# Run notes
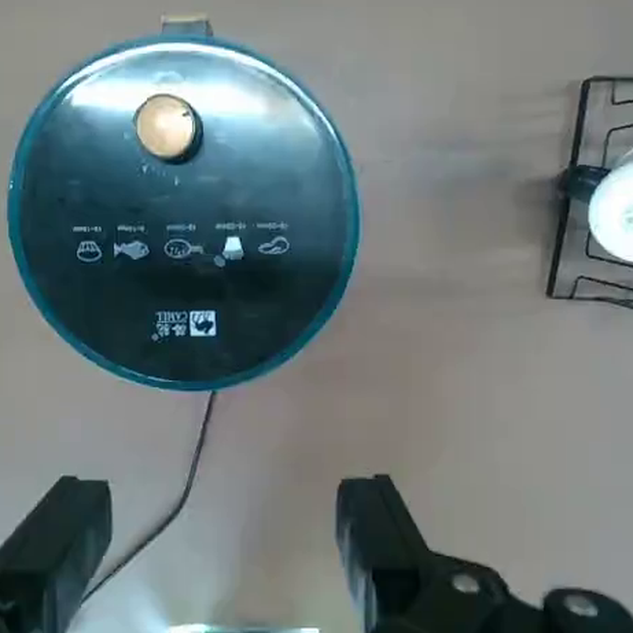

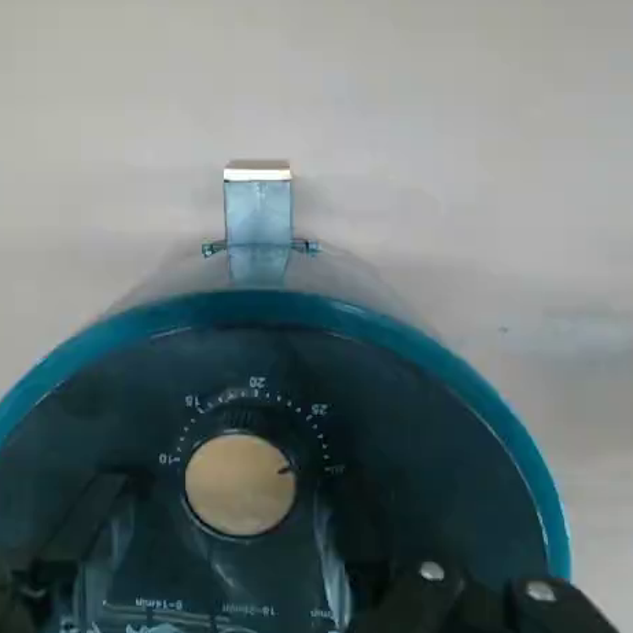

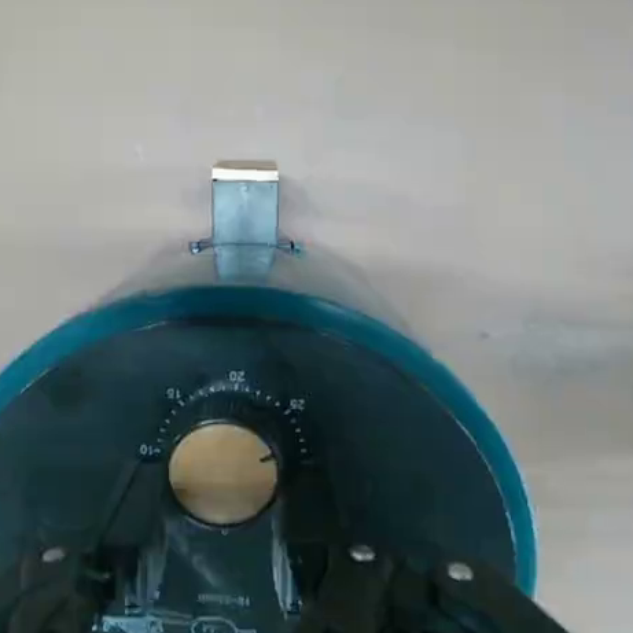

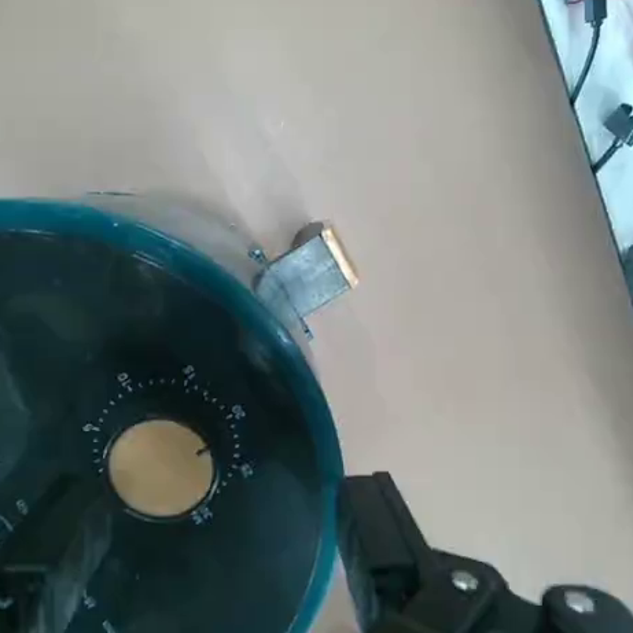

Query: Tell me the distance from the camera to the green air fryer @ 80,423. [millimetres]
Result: 170 millimeters.
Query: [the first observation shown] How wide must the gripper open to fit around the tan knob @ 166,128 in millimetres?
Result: 36 millimeters.
